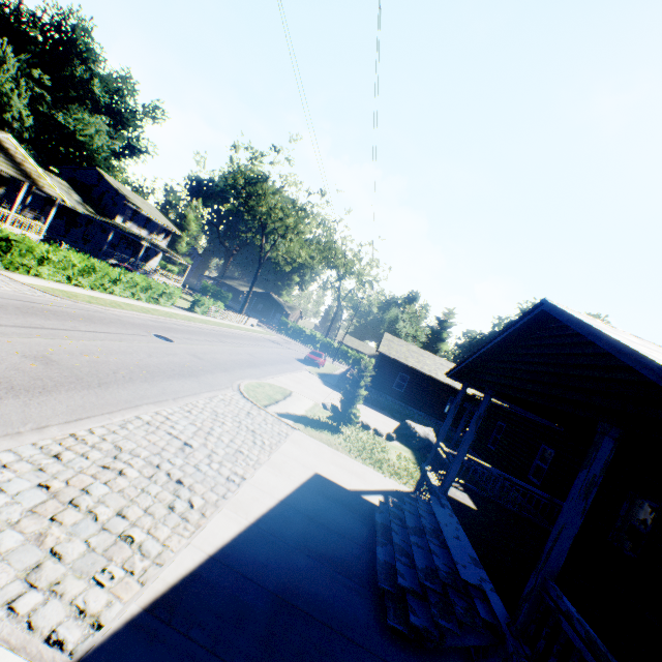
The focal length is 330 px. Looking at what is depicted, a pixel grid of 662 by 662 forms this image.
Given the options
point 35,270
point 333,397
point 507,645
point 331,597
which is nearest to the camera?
point 507,645

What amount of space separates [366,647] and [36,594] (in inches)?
171

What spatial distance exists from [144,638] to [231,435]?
599 cm

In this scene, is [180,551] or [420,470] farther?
[420,470]

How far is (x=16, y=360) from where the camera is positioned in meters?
8.24

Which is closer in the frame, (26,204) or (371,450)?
(371,450)

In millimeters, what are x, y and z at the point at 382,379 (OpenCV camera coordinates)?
(4795, 4505, 31000)

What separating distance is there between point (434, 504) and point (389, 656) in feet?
13.8

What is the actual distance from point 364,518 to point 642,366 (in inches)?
275

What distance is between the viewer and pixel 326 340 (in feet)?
212

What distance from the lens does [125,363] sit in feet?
37.4

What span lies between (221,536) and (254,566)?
770 mm

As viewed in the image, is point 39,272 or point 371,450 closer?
point 371,450

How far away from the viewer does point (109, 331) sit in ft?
46.5

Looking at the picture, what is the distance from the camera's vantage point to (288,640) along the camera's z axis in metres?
4.43

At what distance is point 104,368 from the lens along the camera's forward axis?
1020 centimetres

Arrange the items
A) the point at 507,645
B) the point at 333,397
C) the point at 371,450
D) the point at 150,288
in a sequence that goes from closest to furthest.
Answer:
the point at 507,645 < the point at 371,450 < the point at 333,397 < the point at 150,288

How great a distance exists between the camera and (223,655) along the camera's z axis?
3.89 meters

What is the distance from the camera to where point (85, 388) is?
8.47 m

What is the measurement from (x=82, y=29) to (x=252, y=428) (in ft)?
213

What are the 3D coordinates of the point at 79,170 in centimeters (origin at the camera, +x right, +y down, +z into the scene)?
(-3170, -2024, 4166)

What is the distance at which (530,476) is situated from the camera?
1462 cm

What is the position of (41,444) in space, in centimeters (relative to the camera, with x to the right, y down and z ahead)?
(-507, 199, 581)
